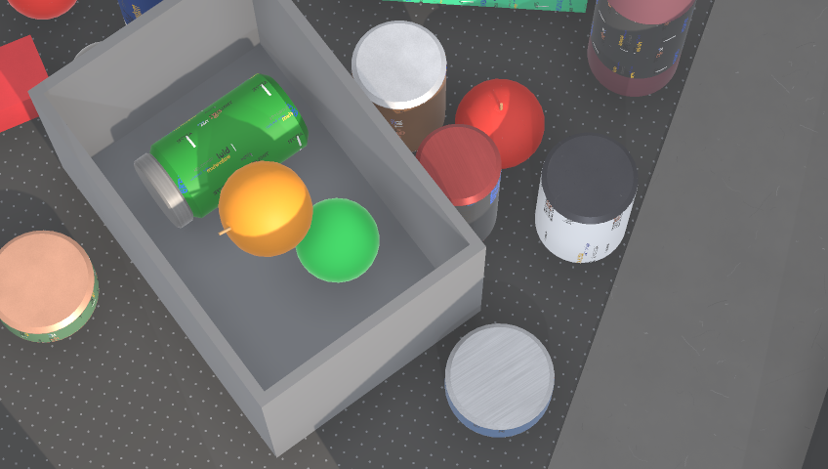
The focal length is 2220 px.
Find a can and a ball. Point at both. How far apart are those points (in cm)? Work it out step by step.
Can: pixel (499, 380), depth ≈ 171.5 cm
Ball: pixel (339, 240), depth ≈ 171.6 cm
Gap in the image plane ≈ 16.4 cm
Depth gap = 171.6 − 171.5 = 0.1 cm
Total distance = √(gap in the image plane² + depth gap²) = √(16.4² + 0.1²) = 16.4 cm
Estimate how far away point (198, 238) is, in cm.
178.5
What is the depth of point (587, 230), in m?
1.69
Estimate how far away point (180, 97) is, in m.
1.82
